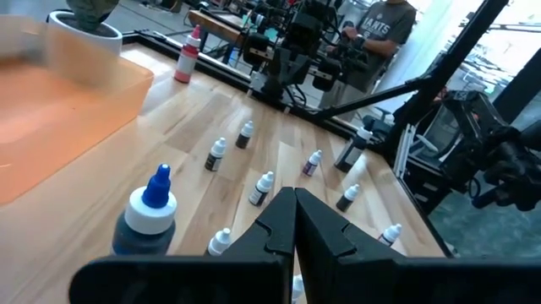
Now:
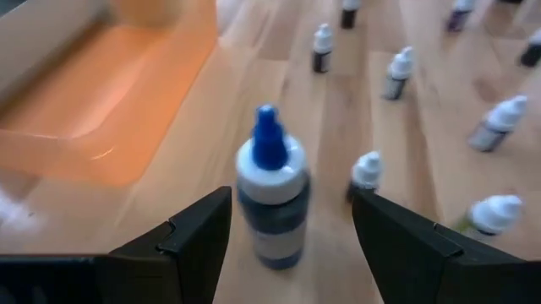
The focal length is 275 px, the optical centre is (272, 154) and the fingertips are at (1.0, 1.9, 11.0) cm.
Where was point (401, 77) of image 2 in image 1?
[263, 190]
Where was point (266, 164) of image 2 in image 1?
[151, 202]
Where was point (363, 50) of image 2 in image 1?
[246, 166]
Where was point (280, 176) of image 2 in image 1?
[157, 213]
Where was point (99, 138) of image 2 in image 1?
[8, 151]
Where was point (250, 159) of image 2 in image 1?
[141, 196]
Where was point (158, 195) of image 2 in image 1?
[26, 221]
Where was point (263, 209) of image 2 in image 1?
[132, 236]
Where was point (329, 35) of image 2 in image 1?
[223, 146]
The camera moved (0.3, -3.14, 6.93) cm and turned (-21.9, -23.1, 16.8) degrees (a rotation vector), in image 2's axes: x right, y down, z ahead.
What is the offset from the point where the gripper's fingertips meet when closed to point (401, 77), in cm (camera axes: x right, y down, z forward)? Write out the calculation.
Same point in image 1: (263, 190)
Lens distortion: small
Without the rotation = (263, 190) rotated by (21.9, 23.1, -16.8) degrees = (375, 65)
Shift in x = 375 - 401 = -26 px
Pixels from centre = 375 - 272 = 103 px
Depth = (focal length * move right - pixels from centre * move ahead) / shift = (275 * 0.3 - 103 * 6.93) / (-26) = (82.5 - 713.79) / (-26) = -631.29 / (-26) = 24.3 cm
Right of the camera = (x - centre x) * depth / focal length = (401 - 272) * 24.3 / 275 = 11.4 cm
Down from the camera = (y - centre y) * depth / focal length = (77 - 154) * 24.3 / 275 = -6.8 cm
From the fingertips = (right, down, depth) - fingertips = (11.4, -6.8, 24.3) - (1.0, 1.9, 11.0) = (10.4, -8.7, 13.3) cm
Between the fingers? no
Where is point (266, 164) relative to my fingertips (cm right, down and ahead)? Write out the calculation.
Same point in image 1: (151, 202)
Lens distortion: small
Without the rotation = (151, 202) rotated by (21.9, 23.1, -16.8) degrees = (271, 111)
Shift in y = 111 - 164 = -53 px
Pixels from centre = 111 - 154 = -43 px
Depth = (focal length * move down - pixels from centre * move ahead) / shift = (275 * (-3.14) - (-43) * 6.93) / (-53) = (-863.5 - (-297.99)) / (-53) = -565.51 / (-53) = 10.7 cm
Right of the camera = (x - centre x) * depth / focal length = (266 - 272) * 10.7 / 275 = -0.2 cm
Down from the camera = (y - centre y) * depth / focal length = (164 - 154) * 10.7 / 275 = 0.4 cm
From the fingertips = (right, down, depth) - fingertips = (-0.2, 0.4, 10.7) - (1.0, 1.9, 11.0) = (-1.2, -1.5, -0.3) cm
Between the fingers? maybe
